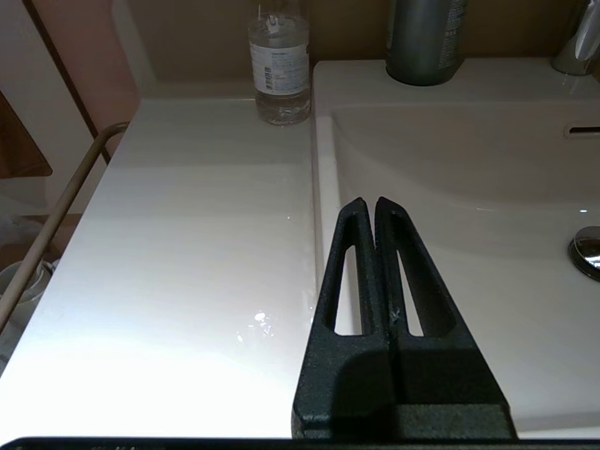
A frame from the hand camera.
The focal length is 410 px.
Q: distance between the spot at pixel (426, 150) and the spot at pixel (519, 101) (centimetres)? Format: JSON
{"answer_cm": 10.9}

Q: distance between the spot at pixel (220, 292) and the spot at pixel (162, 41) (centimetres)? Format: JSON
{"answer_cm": 33.1}

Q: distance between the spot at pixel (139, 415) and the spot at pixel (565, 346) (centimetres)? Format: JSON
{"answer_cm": 34.9}

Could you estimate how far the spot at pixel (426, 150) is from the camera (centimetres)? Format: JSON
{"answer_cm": 44.1}

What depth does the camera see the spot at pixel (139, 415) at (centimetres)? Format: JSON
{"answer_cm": 26.9}

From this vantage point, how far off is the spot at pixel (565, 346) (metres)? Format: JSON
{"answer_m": 0.339}

